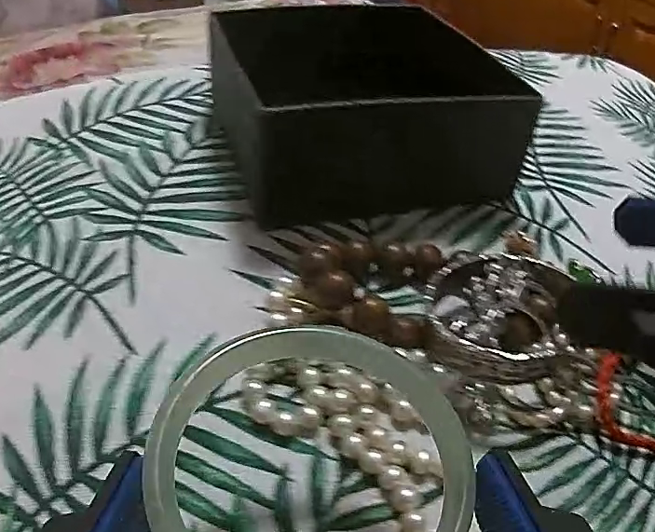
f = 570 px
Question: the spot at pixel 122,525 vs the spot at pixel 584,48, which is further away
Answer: The spot at pixel 584,48.

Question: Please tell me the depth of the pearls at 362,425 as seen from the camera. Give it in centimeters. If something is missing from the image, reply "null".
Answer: 16.8 cm.

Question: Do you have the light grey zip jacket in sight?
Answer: Nope.

